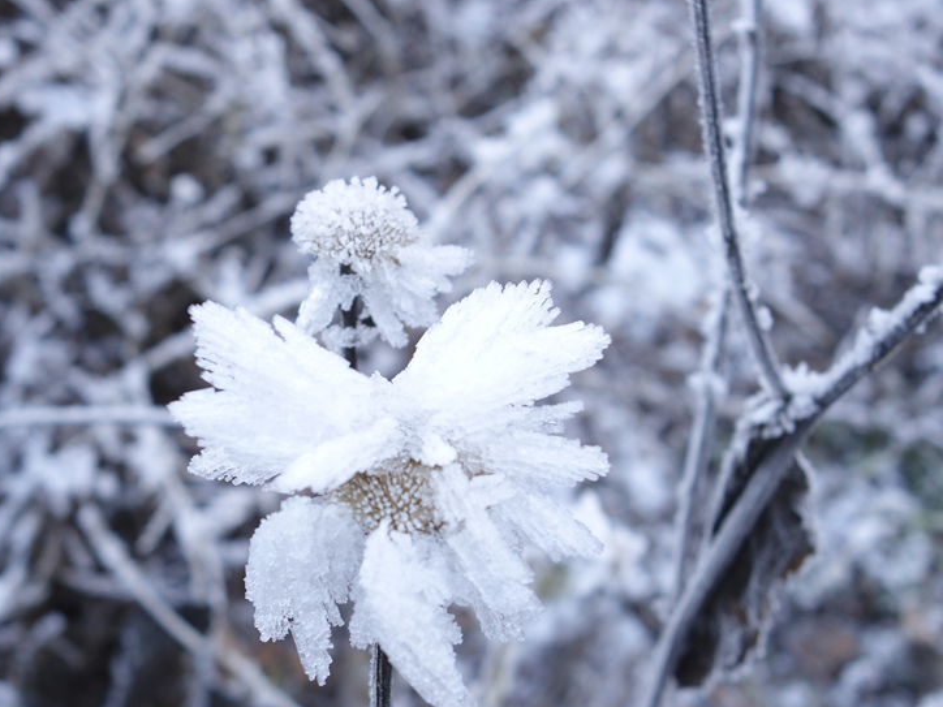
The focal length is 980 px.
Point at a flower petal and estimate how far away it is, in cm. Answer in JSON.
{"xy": [495, 358], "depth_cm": 11.1}
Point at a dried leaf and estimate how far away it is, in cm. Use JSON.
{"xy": [752, 572], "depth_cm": 16.1}
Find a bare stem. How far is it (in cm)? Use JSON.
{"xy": [740, 125], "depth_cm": 15.9}
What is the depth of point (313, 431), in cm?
10.9
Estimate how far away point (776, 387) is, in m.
0.146
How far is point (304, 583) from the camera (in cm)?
10.8
